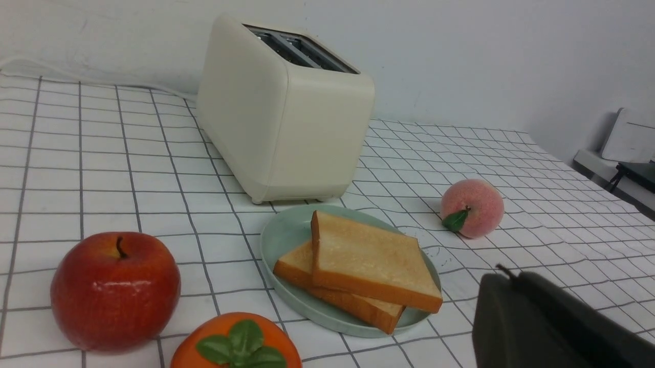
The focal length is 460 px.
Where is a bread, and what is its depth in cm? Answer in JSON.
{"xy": [369, 263], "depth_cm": 41.2}
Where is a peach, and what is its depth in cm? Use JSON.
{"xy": [472, 201], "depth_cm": 57.0}
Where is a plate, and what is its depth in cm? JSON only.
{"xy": [287, 229], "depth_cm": 49.4}
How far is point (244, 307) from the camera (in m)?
0.387
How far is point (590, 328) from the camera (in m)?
0.089
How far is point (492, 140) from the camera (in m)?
1.055
